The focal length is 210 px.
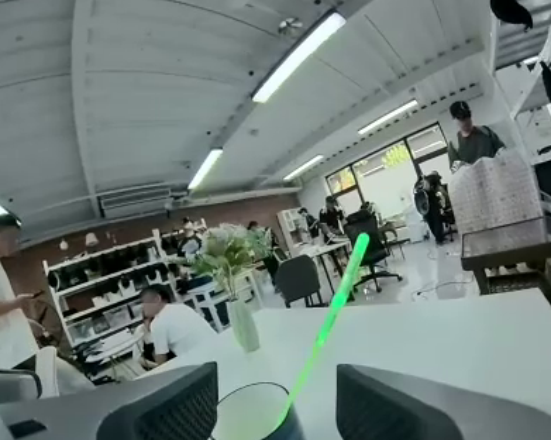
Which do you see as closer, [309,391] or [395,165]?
[309,391]

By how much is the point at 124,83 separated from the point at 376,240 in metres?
4.095

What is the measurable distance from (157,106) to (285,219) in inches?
152.39

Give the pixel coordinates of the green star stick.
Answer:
(336,301)

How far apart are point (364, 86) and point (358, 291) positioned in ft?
12.493

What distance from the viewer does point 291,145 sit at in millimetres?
5521

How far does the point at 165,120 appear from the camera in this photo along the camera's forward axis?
293.8 centimetres

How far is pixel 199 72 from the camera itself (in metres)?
2.386

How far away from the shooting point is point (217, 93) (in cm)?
288.3

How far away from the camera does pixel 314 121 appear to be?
15.358 ft

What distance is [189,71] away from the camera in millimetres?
2295

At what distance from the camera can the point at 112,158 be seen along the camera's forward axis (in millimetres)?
3047

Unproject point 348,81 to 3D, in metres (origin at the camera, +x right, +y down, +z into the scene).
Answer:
(1.302, -2.530, 3.527)

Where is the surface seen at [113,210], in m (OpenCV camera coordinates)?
(-3.611, -0.326, 4.122)

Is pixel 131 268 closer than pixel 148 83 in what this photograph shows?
No

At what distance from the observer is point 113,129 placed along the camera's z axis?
251.6 centimetres

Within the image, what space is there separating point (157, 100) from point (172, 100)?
0.702 ft
